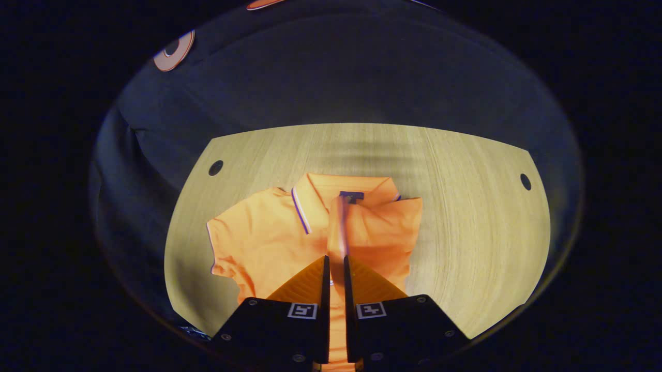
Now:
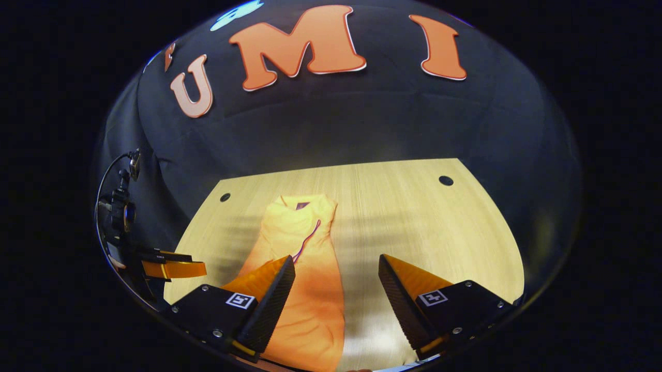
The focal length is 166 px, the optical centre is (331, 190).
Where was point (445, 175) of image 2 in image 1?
[524, 174]
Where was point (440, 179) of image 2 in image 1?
[521, 178]
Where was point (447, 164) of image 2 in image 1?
[522, 157]
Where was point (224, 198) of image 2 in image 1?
[214, 169]
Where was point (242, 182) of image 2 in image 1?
[240, 141]
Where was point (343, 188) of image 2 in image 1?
[416, 168]
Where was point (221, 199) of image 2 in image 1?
[211, 171]
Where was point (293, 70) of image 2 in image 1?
out of view
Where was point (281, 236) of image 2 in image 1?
hidden
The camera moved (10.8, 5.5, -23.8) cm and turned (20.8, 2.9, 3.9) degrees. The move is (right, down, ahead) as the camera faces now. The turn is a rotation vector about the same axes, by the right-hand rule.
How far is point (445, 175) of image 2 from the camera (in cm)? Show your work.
In image 1: (524, 174)
Lens distortion: too large to triangulate
Depth by eye ≈ 47.3 cm
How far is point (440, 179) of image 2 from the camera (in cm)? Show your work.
In image 1: (521, 178)
Lens distortion: too large to triangulate
Depth by eye ≈ 46.8 cm
